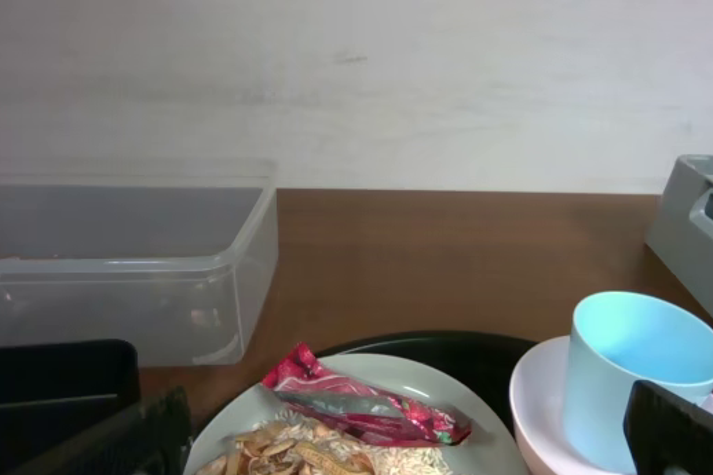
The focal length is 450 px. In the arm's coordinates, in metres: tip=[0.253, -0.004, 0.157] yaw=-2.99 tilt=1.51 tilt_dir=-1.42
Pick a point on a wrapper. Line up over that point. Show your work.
Wrapper: pixel (364, 404)
Spot straight below the gripper: below the image
Error right in the image ≈ -0.024 m
Error up in the image ≈ 0.121 m
Image right, in the arm's axes = (cos(yaw), sin(yaw)) = (cos(-2.99), sin(-2.99)) = (-0.989, -0.151)
Image up, in the arm's axes = (-sin(yaw), cos(yaw)) = (0.151, -0.989)
Move = error right × image right + error up × image up = -0.024 × (-0.989, -0.151) + 0.121 × (0.151, -0.989) = (0.042, -0.116) m
Goal = tip + move = (0.253, -0.004) + (0.042, -0.116) = (0.295, -0.120) m
Distance to move = √(0.042² + (-0.116)²) = 0.123 m
Lined up already (within 0.02 m)? 0.123 ≥ 0.02, so no
